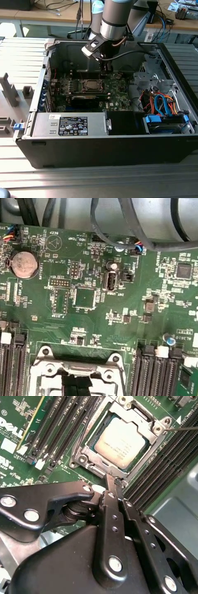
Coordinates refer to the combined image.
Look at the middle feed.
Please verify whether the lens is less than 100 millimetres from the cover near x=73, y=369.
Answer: No.
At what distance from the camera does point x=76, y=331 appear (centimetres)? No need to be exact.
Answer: About 19 centimetres.
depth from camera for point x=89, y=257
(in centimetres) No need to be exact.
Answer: About 19 centimetres.
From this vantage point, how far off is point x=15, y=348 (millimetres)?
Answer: About 185 millimetres.
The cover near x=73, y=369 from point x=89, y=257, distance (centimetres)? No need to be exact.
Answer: About 9 centimetres.
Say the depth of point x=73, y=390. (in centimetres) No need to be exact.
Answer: About 13 centimetres.
